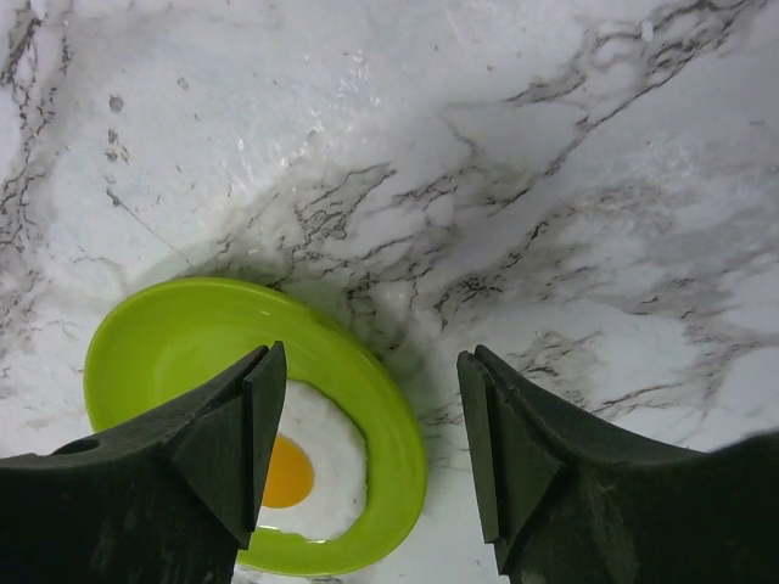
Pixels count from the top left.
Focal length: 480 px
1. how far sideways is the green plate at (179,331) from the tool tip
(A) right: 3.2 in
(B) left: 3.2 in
B
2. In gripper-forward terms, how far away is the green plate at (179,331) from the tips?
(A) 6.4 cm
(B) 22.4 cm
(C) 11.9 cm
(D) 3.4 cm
D
